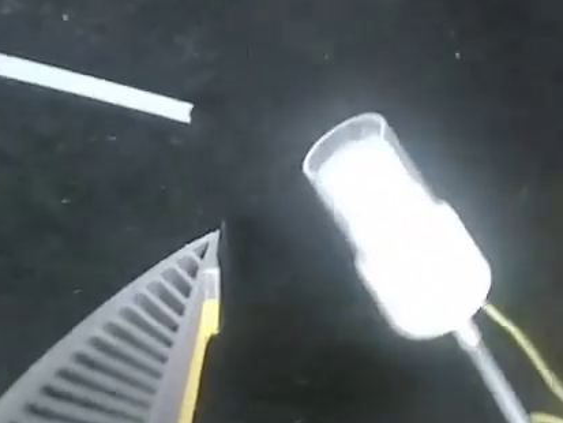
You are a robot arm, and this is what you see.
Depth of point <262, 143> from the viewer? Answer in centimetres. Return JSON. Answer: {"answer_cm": 13.0}
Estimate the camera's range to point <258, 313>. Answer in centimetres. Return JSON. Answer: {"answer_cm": 14.9}
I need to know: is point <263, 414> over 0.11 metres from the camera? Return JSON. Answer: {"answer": true}
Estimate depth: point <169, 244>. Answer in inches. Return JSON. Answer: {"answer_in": 5.4}
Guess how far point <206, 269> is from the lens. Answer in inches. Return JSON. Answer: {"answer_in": 4.5}
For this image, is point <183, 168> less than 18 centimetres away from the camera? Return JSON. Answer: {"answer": true}
